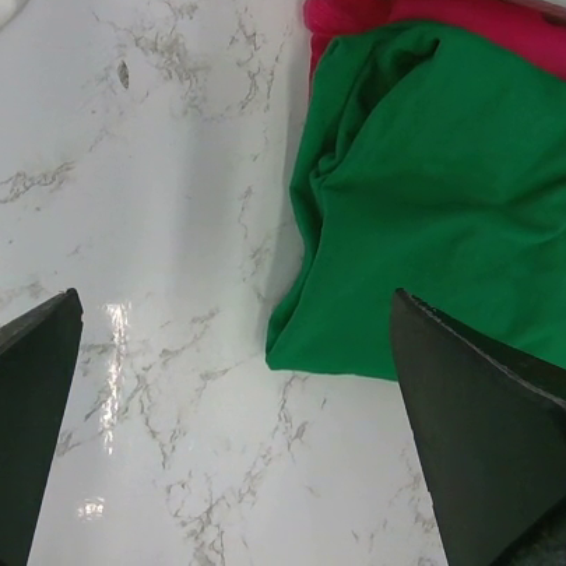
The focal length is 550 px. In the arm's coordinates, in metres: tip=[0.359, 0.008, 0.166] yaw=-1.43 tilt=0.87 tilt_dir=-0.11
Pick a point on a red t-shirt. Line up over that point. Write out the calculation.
Red t-shirt: pixel (495, 28)
Spot straight below the gripper: (155, 262)
Error right in the image ≈ 0.176 m
Error up in the image ≈ 0.125 m
Image right, in the arm's axes = (cos(yaw), sin(yaw)) = (cos(-1.43), sin(-1.43)) = (0.140, -0.990)
Image up, in the arm's axes = (-sin(yaw), cos(yaw)) = (0.990, 0.140)
Move = error right · image right + error up · image up = 0.176 · (0.140, -0.990) + 0.125 · (0.990, 0.140) = (0.148, -0.157) m
New position = tip + move = (0.359, 0.008) + (0.148, -0.157) = (0.507, -0.149) m
Length of the move = √(0.148² + (-0.157)²) = 0.216 m
Lined up before the move (within 0.02 m)? 0.216 ≥ 0.02, so no
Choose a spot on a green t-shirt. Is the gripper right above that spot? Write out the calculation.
Green t-shirt: pixel (481, 203)
Spot straight below the gripper: (155, 262)
Error right in the image ≈ 0.173 m
Error up in the image ≈ 0.031 m
Image right, in the arm's axes = (cos(yaw), sin(yaw)) = (cos(-1.43), sin(-1.43)) = (0.140, -0.990)
Image up, in the arm's axes = (-sin(yaw), cos(yaw)) = (0.990, 0.140)
Move = error right · image right + error up · image up = 0.173 · (0.140, -0.990) + 0.031 · (0.990, 0.140) = (0.055, -0.167) m
New position = tip + move = (0.359, 0.008) + (0.055, -0.167) = (0.414, -0.159) m
Length of the move = √(0.055² + (-0.167)²) = 0.176 m
Lined up (within 0.02 m)? 0.176 ≥ 0.02, so no
